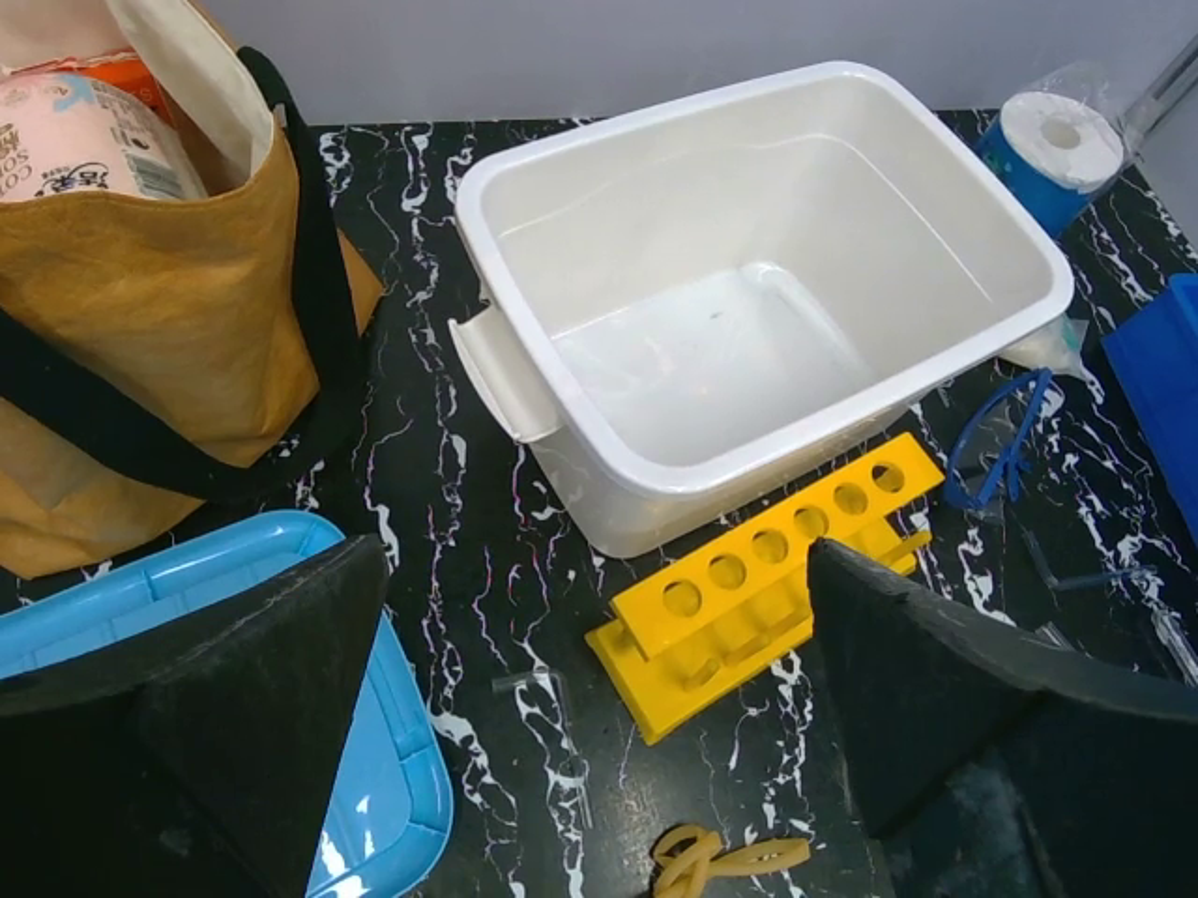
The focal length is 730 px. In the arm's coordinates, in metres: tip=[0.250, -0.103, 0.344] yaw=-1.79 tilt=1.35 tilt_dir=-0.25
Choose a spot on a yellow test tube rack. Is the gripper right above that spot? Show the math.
Yellow test tube rack: at (687, 625)
Where the gripper would land: (521, 738)
Offset right in the image ≈ 0.084 m
Offset up in the image ≈ 0.050 m
Image right, in the arm's axes = (cos(yaw), sin(yaw)) = (cos(-1.79), sin(-1.79)) = (-0.217, -0.976)
Image up, in the arm's axes = (-sin(yaw), cos(yaw)) = (0.976, -0.217)
Move = offset right · image right + offset up · image up = 0.084 · (-0.217, -0.976) + 0.050 · (0.976, -0.217) = (0.031, -0.093) m
Goal = tip + move = (0.250, -0.103) + (0.031, -0.093) = (0.281, -0.196) m
Length of the move = √(0.031² + (-0.093)²) = 0.098 m
Lined up (within 0.02 m)? 0.098 ≥ 0.02, so no
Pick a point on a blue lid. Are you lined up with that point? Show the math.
Blue lid: at (388, 822)
Where the gripper would land: (521, 738)
Offset right in the image ≈ -0.073 m
Offset up in the image ≈ -0.047 m
Image right, in the arm's axes = (cos(yaw), sin(yaw)) = (cos(-1.79), sin(-1.79)) = (-0.217, -0.976)
Image up, in the arm's axes = (-sin(yaw), cos(yaw)) = (0.976, -0.217)
Move = offset right · image right + offset up · image up = -0.073 · (-0.217, -0.976) + (-0.047) · (0.976, -0.217) = (-0.030, 0.081) m
Goal = tip + move = (0.250, -0.103) + (-0.030, 0.081) = (0.220, -0.022) m
Length of the move = √((-0.030)² + 0.081²) = 0.086 m
Lined up (within 0.02 m)? 0.086 ≥ 0.02, so no
